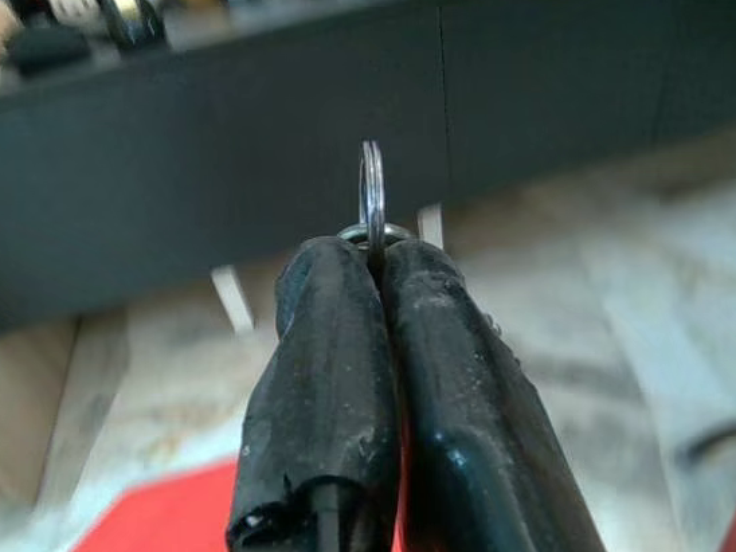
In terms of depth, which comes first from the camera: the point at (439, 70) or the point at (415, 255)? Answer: Should be the point at (415, 255).
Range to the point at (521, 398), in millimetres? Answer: Close to 60 mm.
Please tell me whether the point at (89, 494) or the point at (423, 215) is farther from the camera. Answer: I think the point at (423, 215).
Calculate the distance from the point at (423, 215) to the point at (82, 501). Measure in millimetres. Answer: The distance is about 747 mm.
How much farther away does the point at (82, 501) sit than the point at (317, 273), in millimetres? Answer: The point at (82, 501) is farther by 757 mm.
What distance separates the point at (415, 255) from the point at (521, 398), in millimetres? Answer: They're about 32 mm apart.
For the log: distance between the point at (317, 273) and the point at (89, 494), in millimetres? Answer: Estimated: 946 mm.
